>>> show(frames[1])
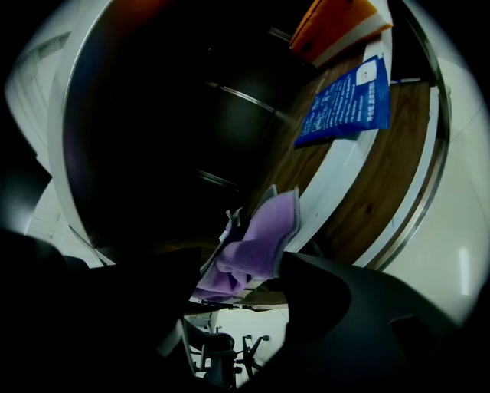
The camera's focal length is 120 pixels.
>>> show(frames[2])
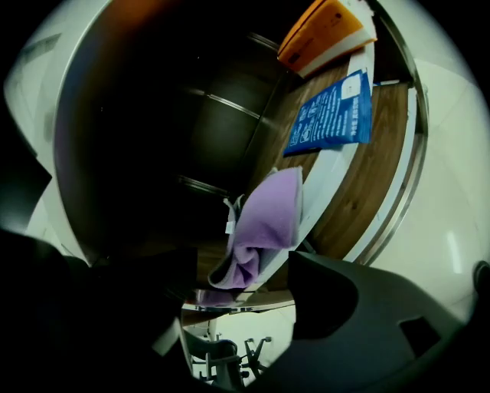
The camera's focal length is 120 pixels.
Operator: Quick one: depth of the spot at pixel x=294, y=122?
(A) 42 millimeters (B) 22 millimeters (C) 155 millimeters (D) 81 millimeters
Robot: C
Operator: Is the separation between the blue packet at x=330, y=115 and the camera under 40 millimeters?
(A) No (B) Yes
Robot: A
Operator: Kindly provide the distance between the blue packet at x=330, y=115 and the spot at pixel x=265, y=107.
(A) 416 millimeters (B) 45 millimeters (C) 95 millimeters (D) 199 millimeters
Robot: A
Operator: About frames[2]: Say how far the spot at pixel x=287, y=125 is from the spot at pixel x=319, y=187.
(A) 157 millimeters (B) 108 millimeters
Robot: A
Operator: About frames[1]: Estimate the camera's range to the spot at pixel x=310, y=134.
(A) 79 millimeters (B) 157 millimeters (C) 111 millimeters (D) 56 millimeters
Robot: C
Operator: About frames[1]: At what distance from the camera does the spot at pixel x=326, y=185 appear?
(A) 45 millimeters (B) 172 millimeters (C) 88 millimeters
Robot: C
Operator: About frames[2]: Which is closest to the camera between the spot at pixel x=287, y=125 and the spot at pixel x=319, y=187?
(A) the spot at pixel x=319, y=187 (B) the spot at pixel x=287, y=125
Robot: A
